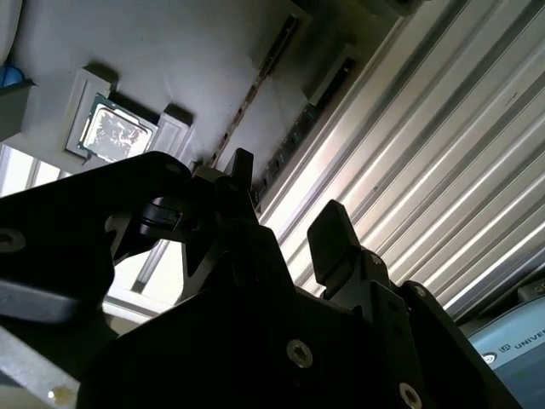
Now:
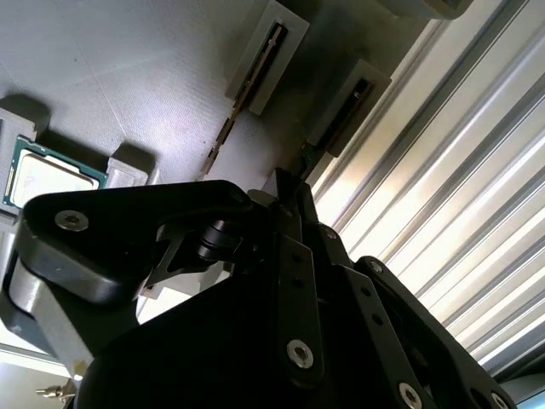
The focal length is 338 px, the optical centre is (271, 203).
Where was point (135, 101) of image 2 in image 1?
[182, 71]
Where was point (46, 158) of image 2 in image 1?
[115, 111]
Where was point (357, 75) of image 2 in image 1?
[344, 55]
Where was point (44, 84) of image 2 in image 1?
[117, 57]
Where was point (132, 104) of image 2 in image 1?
[180, 73]
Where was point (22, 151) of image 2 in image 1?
[98, 105]
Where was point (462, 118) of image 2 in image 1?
[423, 92]
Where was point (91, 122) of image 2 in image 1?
[148, 86]
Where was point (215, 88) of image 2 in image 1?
[242, 63]
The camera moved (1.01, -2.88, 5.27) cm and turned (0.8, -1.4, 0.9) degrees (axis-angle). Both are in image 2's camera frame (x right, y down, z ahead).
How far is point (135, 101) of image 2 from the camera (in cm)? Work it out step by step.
In image 1: (182, 71)
Lens distortion: small
Without the rotation = (182, 71) rotated by (-0.8, 1.4, -0.9) degrees = (189, 79)
Parallax in x = 189 − 135 = 54 px
Pixels from centre = 189 − 271 = -82 px
Depth = (focal length × move right − pixels from centre × move ahead) ÷ parallax = (338 × 1.01 − (-82) × 5.27) ÷ 54 = (341.38 − (-432.14)) ÷ 54 = 773.52 ÷ 54 = 14.3 cm
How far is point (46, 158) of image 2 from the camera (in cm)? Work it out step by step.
In image 1: (115, 111)
Lens distortion: small
Without the rotation = (115, 111) rotated by (-0.8, 1.4, -0.9) degrees = (124, 119)
Parallax in x = 124 − 46 = 78 px
Pixels from centre = 124 − 271 = -147 px
Depth = (focal length × move right − pixels from centre × move ahead) ÷ parallax = (338 × 1.01 − (-147) × 5.27) ÷ 78 = (341.38 − (-774.69)) ÷ 78 = 1116.07 ÷ 78 = 14.3 cm
